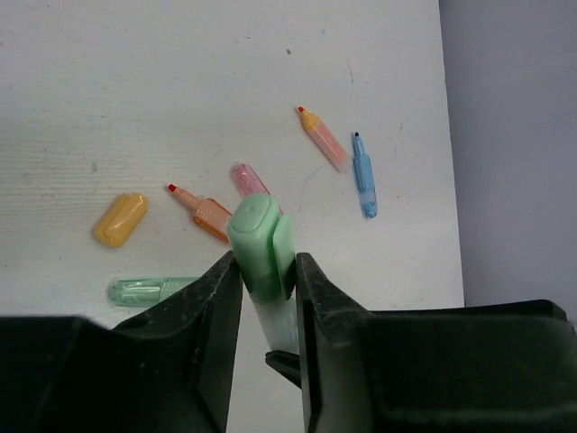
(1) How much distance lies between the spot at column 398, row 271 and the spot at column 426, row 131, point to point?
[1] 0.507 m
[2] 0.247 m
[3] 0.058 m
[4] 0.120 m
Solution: [2] 0.247 m
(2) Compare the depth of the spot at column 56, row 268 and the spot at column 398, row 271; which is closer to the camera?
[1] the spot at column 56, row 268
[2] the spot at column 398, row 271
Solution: [1] the spot at column 56, row 268
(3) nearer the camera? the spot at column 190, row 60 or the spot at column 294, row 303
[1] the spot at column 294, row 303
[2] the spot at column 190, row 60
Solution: [1] the spot at column 294, row 303
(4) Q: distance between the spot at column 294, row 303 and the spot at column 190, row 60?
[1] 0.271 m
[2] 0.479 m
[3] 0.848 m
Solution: [1] 0.271 m
